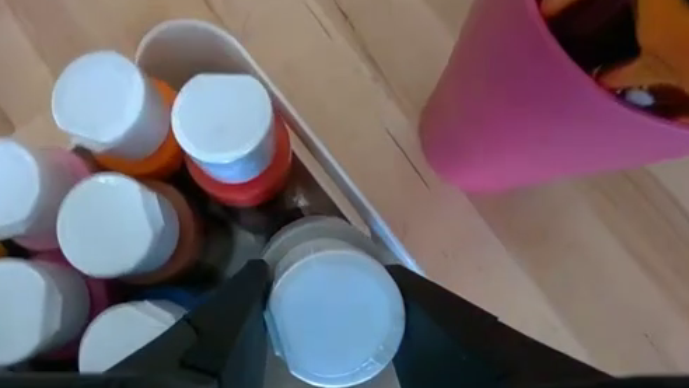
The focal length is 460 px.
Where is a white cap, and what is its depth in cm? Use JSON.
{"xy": [118, 217], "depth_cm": 11.7}
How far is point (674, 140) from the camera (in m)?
0.093
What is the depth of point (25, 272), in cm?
11.8
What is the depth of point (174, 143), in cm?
13.2
